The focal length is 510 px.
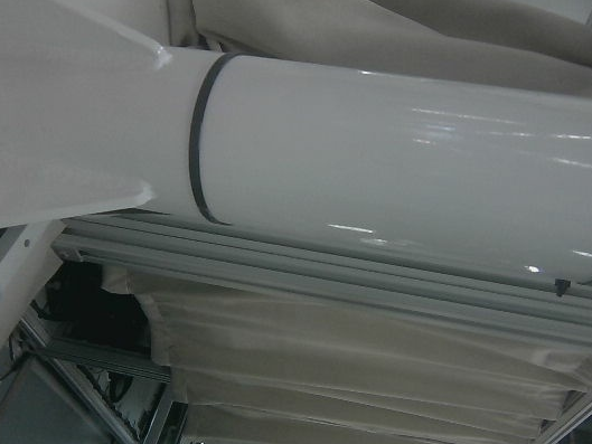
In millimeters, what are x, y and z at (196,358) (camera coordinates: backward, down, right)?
(-1480, 390, -284)

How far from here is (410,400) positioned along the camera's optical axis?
4.785 ft

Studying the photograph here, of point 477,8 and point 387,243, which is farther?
point 477,8

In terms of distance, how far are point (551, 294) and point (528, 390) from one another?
103.8cm

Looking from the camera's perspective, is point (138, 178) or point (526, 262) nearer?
point (526, 262)

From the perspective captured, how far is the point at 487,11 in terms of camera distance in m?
0.695

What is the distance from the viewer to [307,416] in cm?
161.9

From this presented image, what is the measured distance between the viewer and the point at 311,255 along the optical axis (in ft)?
1.561

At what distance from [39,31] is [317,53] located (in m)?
0.380

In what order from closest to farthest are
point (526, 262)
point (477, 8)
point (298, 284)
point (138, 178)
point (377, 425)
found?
point (526, 262)
point (138, 178)
point (298, 284)
point (477, 8)
point (377, 425)

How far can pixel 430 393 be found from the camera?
1.364 m

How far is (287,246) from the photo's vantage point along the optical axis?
18.85 inches

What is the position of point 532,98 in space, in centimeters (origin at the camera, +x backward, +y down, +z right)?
(-31.4, -7.6, 14.5)

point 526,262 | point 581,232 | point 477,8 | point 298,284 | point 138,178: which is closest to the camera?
point 581,232

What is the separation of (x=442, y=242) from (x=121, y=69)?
0.233 metres

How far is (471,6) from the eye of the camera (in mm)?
698

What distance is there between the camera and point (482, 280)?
17.44 inches

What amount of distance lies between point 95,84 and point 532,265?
0.302 m

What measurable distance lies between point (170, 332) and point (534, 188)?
127.3cm

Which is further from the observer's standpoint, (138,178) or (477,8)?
(477,8)

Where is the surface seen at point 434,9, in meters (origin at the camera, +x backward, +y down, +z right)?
(-0.702, -0.290, 0.189)

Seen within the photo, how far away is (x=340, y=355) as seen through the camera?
51.77 inches

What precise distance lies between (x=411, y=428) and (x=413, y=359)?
1.329 ft
